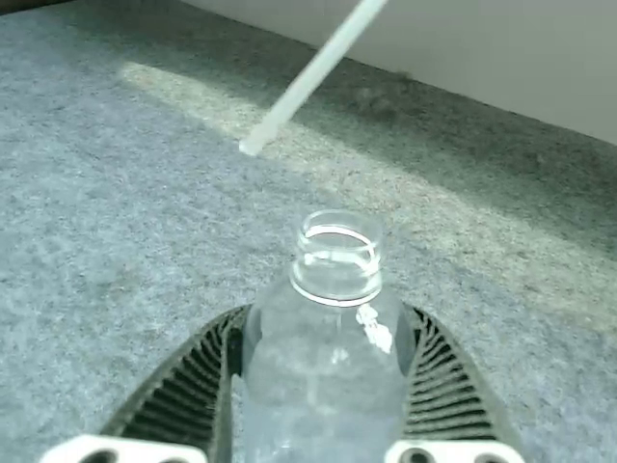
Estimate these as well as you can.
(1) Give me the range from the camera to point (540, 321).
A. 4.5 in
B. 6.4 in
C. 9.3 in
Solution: C
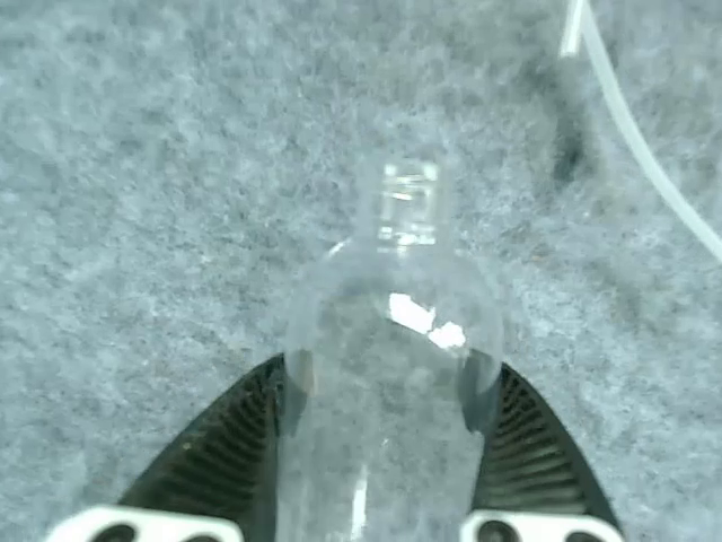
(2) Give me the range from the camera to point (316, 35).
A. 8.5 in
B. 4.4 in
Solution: B
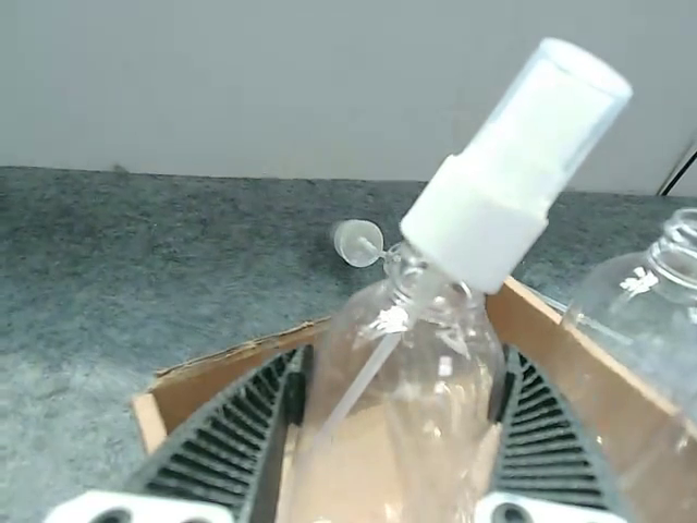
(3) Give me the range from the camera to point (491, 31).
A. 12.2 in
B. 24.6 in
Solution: A
